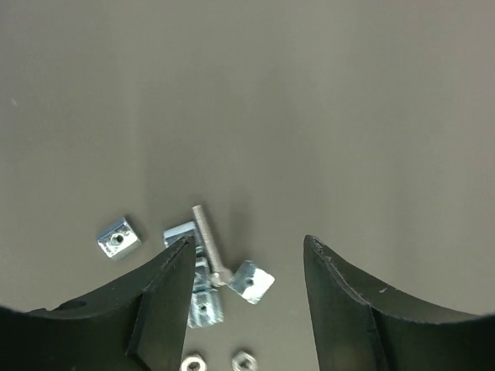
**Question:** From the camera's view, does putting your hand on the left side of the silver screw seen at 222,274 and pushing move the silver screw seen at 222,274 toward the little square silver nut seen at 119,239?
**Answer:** No.

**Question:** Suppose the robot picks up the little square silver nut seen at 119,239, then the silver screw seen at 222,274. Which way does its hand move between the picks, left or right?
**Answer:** Right.

